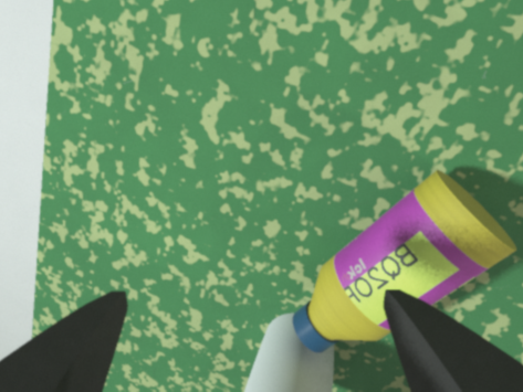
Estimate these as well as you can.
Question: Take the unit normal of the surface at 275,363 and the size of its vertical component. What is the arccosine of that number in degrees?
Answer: 89 deg

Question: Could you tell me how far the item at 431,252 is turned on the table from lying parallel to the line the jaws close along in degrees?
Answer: 51 deg

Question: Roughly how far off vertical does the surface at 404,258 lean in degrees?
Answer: 62 deg

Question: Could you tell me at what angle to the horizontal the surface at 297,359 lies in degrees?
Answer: 89 deg

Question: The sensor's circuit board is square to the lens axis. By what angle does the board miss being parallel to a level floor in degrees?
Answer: 26 deg

